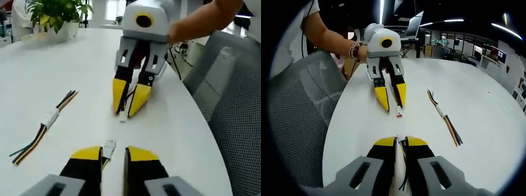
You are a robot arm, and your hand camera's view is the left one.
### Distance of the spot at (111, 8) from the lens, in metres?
~4.047 metres

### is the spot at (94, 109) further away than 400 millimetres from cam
No

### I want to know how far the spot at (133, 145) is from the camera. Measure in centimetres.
~14.3 centimetres

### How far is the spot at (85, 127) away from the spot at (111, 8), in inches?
~208.0 inches

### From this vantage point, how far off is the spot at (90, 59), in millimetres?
~377 millimetres

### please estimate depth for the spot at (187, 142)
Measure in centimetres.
~15.4 centimetres

